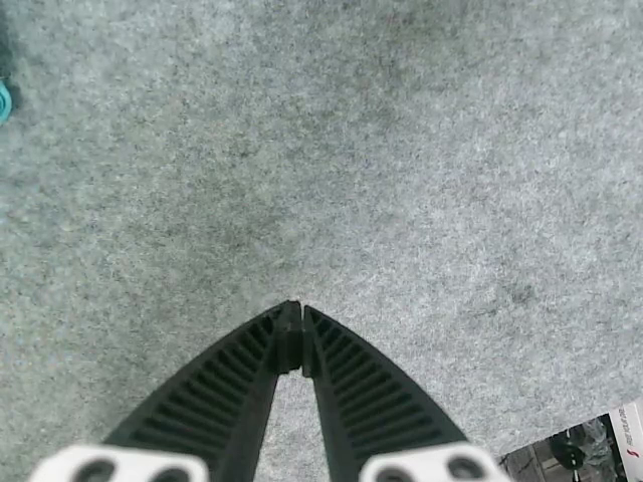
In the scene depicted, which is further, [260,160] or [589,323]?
[589,323]

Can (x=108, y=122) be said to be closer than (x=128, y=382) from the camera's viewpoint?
Yes

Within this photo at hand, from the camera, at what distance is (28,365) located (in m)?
0.25

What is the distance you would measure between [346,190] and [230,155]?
62 millimetres

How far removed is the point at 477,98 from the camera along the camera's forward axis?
0.763 ft

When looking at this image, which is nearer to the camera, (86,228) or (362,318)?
(86,228)

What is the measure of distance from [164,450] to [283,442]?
218 mm

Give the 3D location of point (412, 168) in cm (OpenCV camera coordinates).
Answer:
(4.2, -3.9, 23.9)

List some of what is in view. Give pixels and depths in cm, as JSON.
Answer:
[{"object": "grey table", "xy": [453, 152], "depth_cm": 23.9}]

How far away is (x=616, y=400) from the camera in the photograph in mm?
292

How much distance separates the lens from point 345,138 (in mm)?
231

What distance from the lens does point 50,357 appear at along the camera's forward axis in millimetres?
247

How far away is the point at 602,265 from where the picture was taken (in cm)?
26.5

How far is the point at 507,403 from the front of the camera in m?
0.28

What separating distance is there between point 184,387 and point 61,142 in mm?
180

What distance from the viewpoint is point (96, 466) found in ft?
0.22

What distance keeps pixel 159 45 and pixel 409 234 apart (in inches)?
6.11

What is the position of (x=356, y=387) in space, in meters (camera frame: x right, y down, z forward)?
(0.005, 0.031, 0.095)
